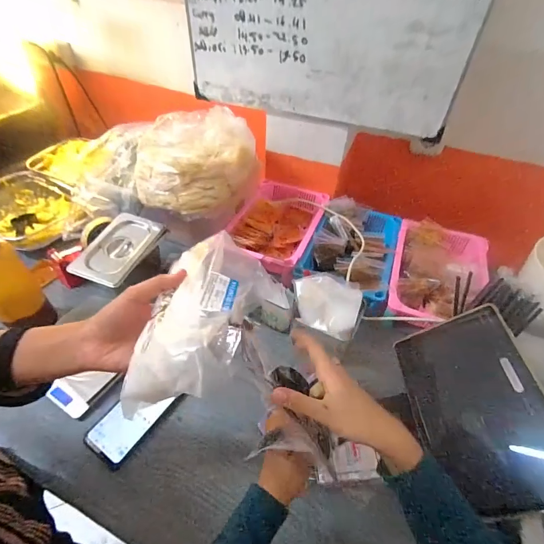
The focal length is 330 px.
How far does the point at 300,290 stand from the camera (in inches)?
23.92

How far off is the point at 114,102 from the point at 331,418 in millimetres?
1346

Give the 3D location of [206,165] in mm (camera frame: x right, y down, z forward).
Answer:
(-130, -211, 660)

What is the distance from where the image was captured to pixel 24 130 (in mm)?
1048

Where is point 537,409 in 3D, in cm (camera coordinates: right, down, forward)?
(32.2, 16.6, 40.5)

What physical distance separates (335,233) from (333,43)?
392mm

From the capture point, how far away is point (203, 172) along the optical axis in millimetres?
662

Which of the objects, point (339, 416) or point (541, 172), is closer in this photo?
point (339, 416)

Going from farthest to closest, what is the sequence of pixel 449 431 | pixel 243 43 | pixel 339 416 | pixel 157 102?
pixel 157 102
pixel 243 43
pixel 449 431
pixel 339 416

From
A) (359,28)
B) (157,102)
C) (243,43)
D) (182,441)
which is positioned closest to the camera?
(182,441)

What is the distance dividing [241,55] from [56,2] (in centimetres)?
71.3

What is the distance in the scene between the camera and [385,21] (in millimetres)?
615

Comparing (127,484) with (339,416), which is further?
(127,484)

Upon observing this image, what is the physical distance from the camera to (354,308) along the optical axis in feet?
2.032

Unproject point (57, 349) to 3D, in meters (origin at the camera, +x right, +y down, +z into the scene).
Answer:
(-0.208, 0.075, 0.324)

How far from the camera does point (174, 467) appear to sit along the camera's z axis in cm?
49.9

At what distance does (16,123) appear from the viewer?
102.7 cm

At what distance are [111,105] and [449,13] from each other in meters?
1.114

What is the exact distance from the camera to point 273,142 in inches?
41.47

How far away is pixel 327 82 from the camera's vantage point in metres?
0.720

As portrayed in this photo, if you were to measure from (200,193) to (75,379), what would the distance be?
40.6 centimetres

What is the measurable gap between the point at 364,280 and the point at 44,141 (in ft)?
3.648
